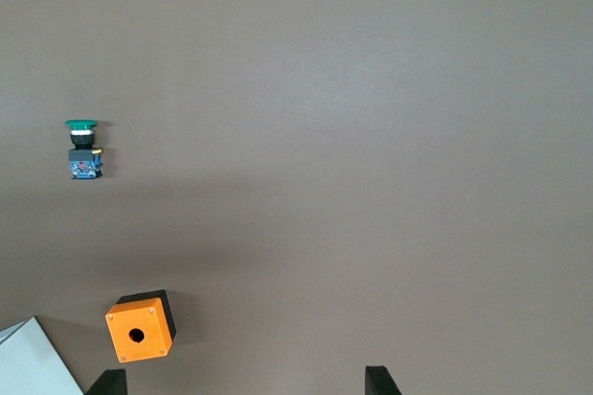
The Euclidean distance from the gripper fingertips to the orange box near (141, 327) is 17.4 inches.
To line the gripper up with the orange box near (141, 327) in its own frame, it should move 6.7 inches to the left and 4.9 inches down.
